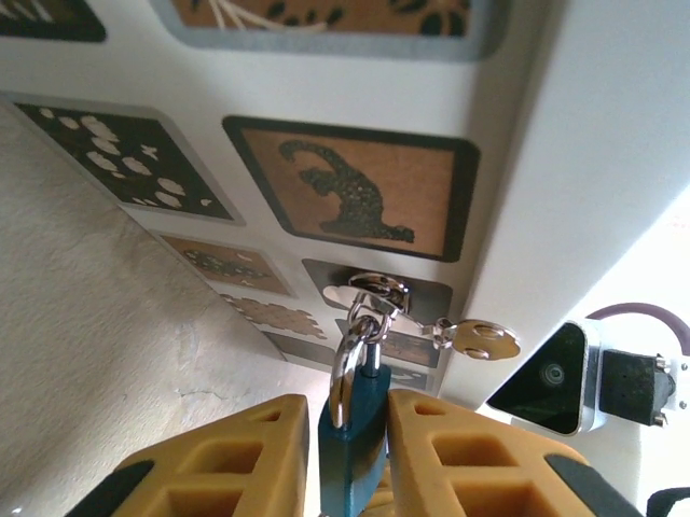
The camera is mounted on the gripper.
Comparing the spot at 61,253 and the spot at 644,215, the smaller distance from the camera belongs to the spot at 644,215.
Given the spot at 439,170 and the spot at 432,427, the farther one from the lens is the spot at 432,427.
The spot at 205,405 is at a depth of five inches.
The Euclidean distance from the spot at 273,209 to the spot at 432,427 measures two inches.
